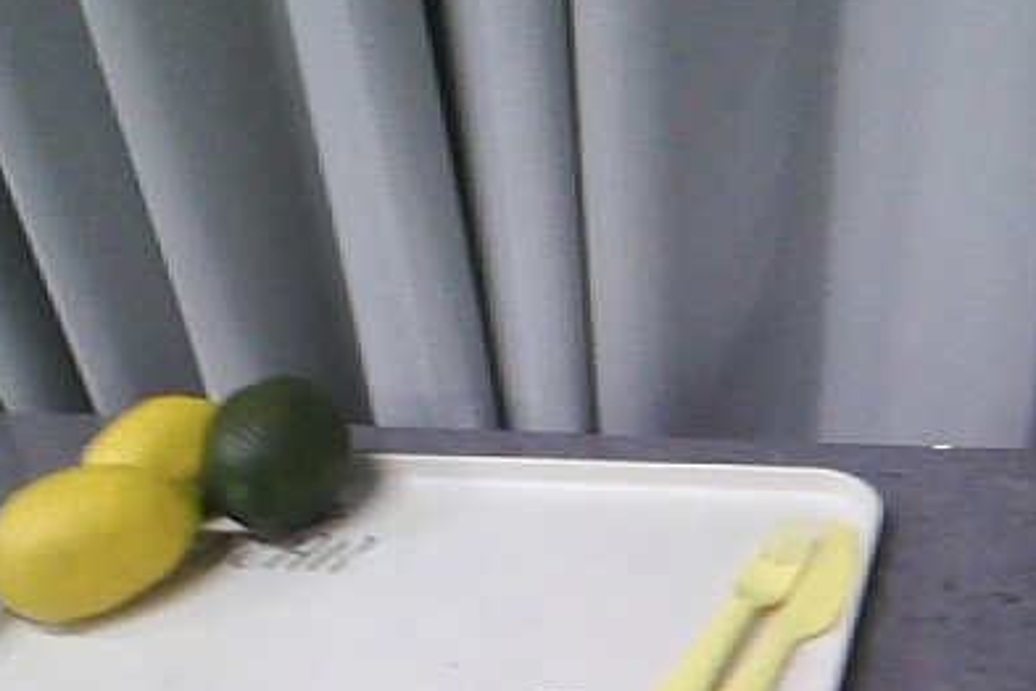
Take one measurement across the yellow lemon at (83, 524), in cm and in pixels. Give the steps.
Physical size ~ 6.2 cm
Edge pixels: (65, 469), (110, 607)
Apparent size = sqrt((110 - 65)**2 + (607 - 469)**2) = 145 px
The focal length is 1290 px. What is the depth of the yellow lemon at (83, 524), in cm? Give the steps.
Depth = focal length * physical size / apparent size = 1290 * 6.2 / 145 = 55.2 cm
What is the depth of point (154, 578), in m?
0.576
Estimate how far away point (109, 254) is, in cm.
73.3
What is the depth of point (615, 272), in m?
0.631
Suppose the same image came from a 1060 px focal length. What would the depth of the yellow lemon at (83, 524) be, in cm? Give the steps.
Depth = focal length * physical size / apparent size = 1060 * 6.2 / 145 = 45.3 cm
